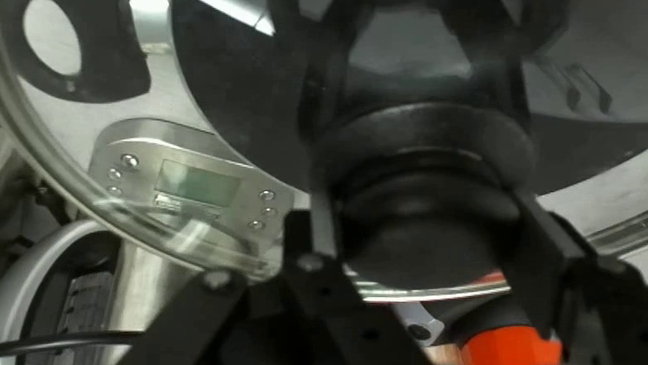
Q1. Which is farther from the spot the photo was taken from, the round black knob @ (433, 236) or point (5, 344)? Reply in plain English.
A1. Point (5, 344), it's more distant.

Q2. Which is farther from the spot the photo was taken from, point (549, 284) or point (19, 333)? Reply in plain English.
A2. Point (19, 333), it's more distant.

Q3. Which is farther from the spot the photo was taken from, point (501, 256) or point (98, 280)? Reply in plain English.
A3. Point (98, 280), it's more distant.

